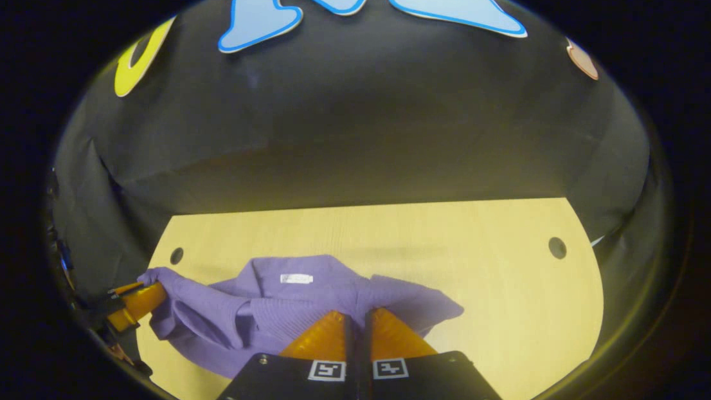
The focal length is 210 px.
Query: Say whether the table at [490, 283] sits closer to the lens than point [350, 299] does.
Result: nope
Query: Range to point [238, 163], in mm? Roughly is fine.
Result: 337
Query: Tell me the distance from the viewpoint to point [459, 261]. Measure in mm. Roughly is fine.
Result: 302
